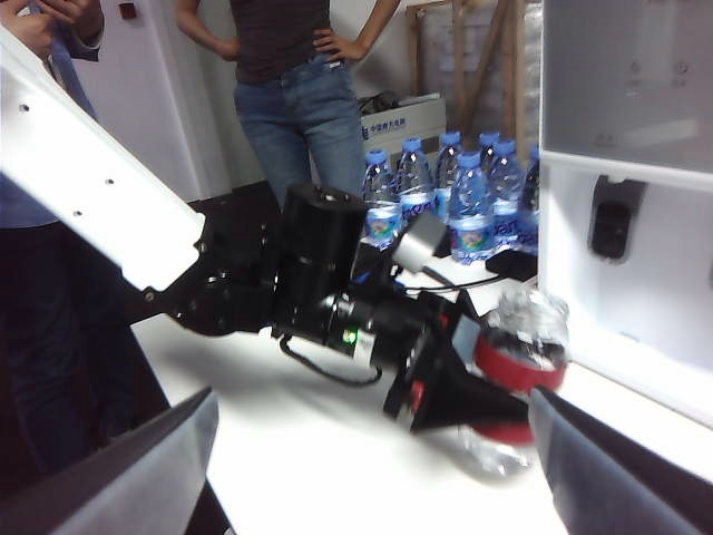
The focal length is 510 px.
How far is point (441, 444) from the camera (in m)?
0.468
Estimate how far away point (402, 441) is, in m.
0.477
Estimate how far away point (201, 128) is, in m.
3.357
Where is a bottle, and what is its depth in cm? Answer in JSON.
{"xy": [469, 211], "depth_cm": 75.8}
